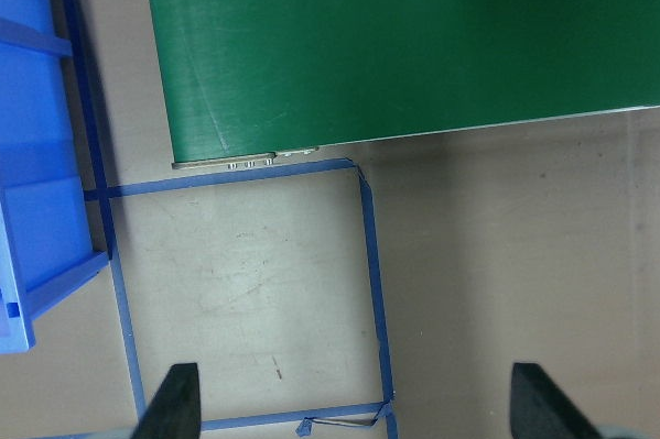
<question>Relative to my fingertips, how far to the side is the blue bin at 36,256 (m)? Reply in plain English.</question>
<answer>From here, 0.22 metres left.</answer>
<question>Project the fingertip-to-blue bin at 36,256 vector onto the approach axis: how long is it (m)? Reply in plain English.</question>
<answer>Approx. 0.22 metres.</answer>
